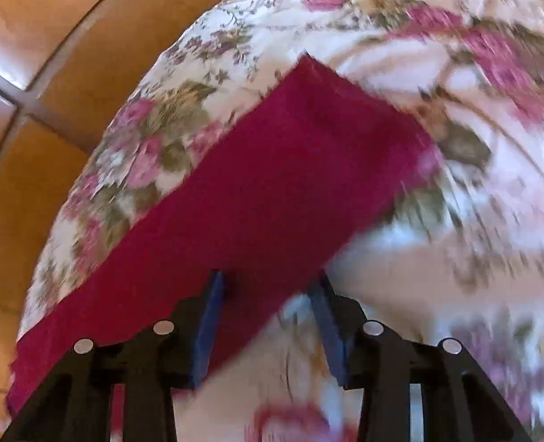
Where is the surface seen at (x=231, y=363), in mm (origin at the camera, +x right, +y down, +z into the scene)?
(-17, 59, 103)

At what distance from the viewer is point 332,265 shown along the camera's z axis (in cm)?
9.9

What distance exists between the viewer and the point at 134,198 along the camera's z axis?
0.183m

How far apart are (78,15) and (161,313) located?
1.275ft

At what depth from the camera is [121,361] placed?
0.061 metres

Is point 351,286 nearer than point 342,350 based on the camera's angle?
No

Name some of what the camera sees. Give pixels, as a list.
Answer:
- bedspread (464, 46)

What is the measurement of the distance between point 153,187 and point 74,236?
123 millimetres

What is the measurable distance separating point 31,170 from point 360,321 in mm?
460

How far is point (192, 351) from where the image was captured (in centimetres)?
6.9

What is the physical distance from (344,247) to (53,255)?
0.993 feet

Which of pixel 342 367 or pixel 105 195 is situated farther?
pixel 105 195

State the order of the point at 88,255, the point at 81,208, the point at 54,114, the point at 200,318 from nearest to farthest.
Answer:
the point at 200,318
the point at 88,255
the point at 81,208
the point at 54,114

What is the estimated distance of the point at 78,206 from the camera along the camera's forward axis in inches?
9.25

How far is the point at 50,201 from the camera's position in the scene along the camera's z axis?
13.38 inches

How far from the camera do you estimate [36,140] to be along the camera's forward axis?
279mm

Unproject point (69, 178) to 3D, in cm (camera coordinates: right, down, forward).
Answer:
(-32.3, -6.5, 34.7)

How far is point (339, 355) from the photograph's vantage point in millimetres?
68
